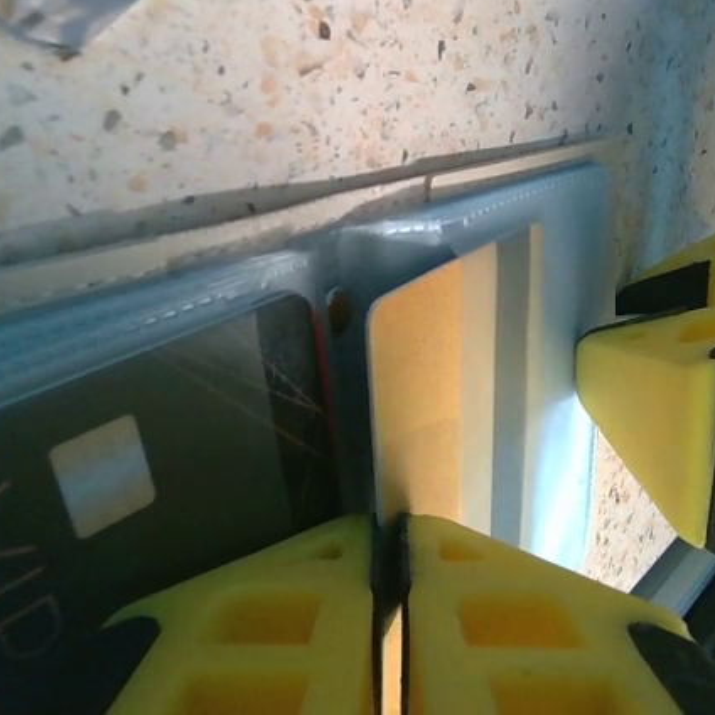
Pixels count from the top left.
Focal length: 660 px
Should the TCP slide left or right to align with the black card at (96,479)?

Left.

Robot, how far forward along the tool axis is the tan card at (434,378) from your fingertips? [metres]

0.018m.

